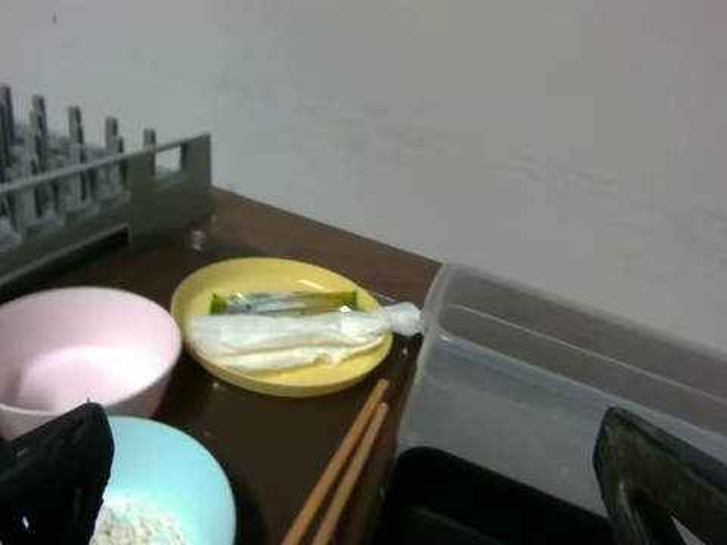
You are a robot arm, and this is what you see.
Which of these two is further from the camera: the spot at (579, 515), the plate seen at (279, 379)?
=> The plate seen at (279, 379).
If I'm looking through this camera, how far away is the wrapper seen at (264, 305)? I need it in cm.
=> 42.5 cm.
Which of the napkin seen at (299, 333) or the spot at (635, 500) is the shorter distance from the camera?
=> The spot at (635, 500).
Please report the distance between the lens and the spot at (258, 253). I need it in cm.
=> 54.6 cm.
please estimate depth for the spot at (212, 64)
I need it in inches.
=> 24.9 in.
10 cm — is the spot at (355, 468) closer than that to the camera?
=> No.
